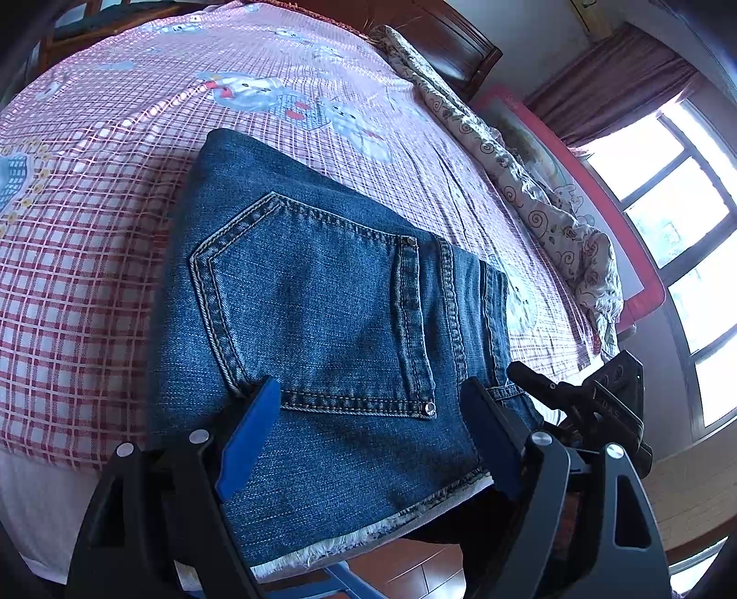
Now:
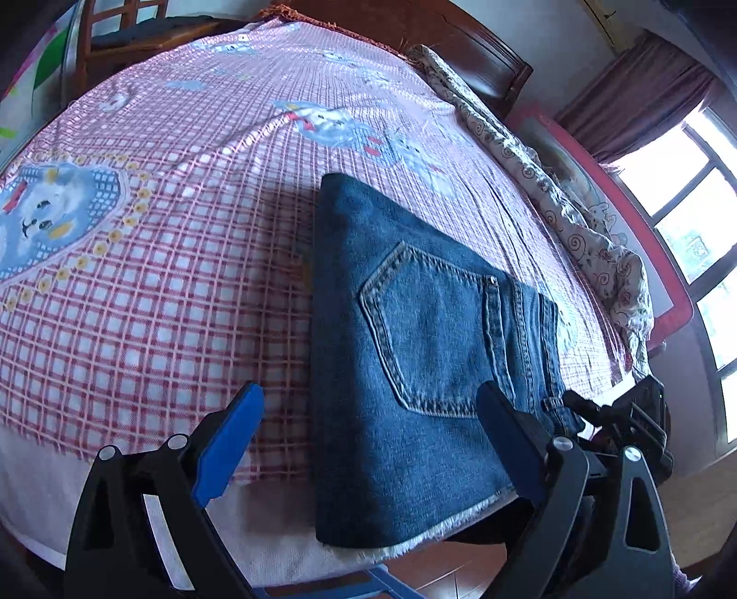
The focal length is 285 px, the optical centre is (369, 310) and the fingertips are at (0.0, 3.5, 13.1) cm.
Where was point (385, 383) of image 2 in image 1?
[212, 366]
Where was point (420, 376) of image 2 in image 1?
[273, 359]
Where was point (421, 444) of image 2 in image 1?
[264, 447]
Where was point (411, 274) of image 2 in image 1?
[276, 229]
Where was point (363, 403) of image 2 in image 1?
[172, 389]
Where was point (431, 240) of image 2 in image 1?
[322, 191]
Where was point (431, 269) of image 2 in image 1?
[311, 224]
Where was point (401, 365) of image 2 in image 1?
[242, 344]
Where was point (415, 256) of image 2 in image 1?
[287, 208]
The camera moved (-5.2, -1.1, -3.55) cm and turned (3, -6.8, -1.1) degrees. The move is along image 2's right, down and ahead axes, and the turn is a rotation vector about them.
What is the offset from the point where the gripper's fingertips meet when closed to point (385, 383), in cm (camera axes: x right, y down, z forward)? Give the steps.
Same point in image 1: (212, 366)
Lens distortion: too large to triangulate
Estimated depth ≈ 12.8 cm
Right of the camera = (x - centre x) * depth / focal length = (385 - 369) * 12.8 / 285 = 0.7 cm
Down from the camera = (y - centre y) * depth / focal length = (383 - 310) * 12.8 / 285 = 3.3 cm
Offset = (right, down, depth) - fingertips = (0.7, 3.3, 12.8) - (0.0, 3.5, 13.1) = (0.7, -0.2, -0.3) cm
Would the fingertips close on that exact spot? yes
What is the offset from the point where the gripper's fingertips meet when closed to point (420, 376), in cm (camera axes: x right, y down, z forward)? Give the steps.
Same point in image 1: (273, 359)
Lens distortion: small
Without the rotation = (273, 359) rotated by (-3, 6.8, 1.1) degrees = (308, 371)
Parallax in x = 308 - 420 = -112 px
Pixels from centre = 308 - 369 = -61 px
Depth = (focal length * move right - pixels from centre * move ahead) / parallax = (285 * (-5.2) - (-61) * (-3.55)) / (-112) = (-1482 - 216.55) / (-112) = -1698.55 / (-112) = 15.2 cm
Right of the camera = (x - centre x) * depth / focal length = (420 - 369) * 15.2 / 285 = 2.7 cm
Down from the camera = (y - centre y) * depth / focal length = (376 - 310) * 15.2 / 285 = 3.5 cm
Offset = (right, down, depth) - fingertips = (2.7, 3.5, 15.2) - (0.0, 3.5, 13.1) = (2.7, 0.0, 2.1) cm
Would the fingertips close on that exact spot? no
